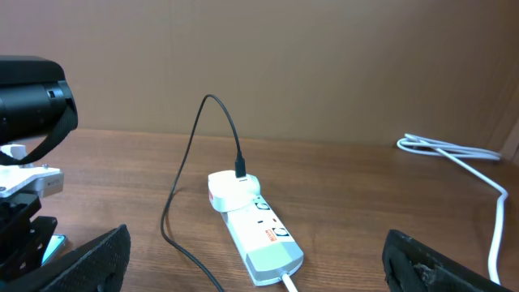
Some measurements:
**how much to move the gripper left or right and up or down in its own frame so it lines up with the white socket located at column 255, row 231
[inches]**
You'd move 0.1 inches left and 6.3 inches down.

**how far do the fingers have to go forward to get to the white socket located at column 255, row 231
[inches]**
About 7.1 inches along the axis.

